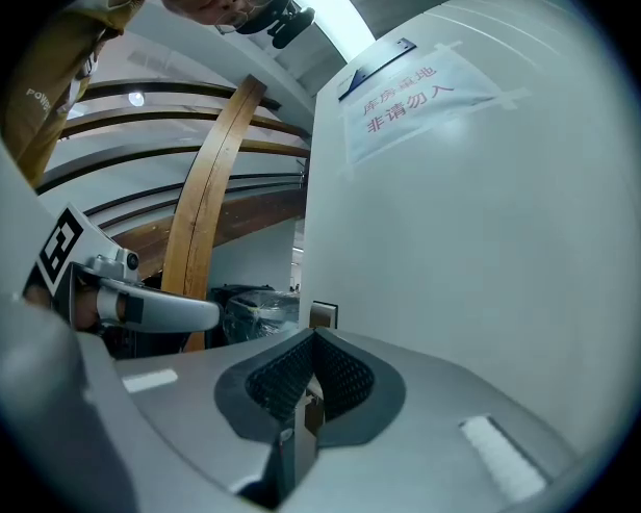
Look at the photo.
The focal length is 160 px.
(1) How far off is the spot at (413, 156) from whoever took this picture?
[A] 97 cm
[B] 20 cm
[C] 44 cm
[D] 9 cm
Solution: B
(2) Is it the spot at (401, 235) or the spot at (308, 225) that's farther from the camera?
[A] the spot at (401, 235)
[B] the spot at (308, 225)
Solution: B
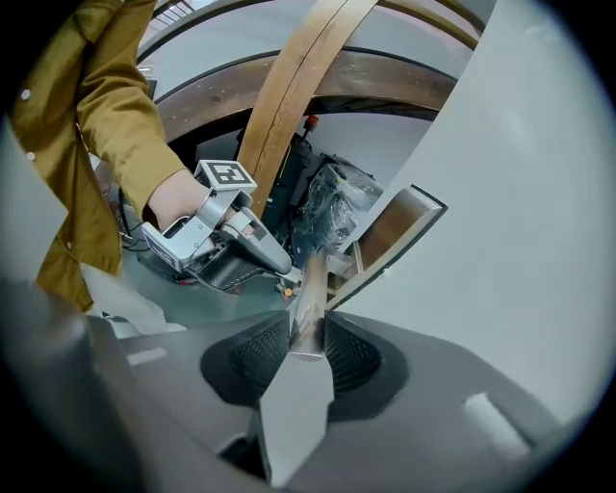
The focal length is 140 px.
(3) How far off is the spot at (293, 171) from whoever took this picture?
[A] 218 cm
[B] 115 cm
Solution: B
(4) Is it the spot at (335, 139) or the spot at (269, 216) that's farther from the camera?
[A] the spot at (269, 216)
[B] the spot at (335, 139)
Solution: B
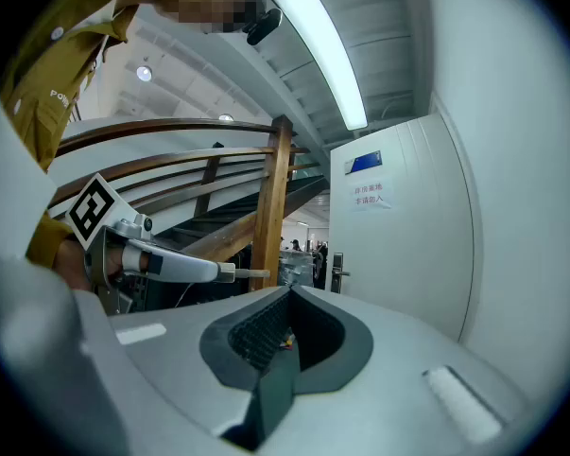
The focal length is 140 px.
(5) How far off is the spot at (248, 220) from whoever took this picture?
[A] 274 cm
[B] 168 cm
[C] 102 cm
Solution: C
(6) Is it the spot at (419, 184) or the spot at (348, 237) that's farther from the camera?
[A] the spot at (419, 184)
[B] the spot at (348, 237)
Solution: B
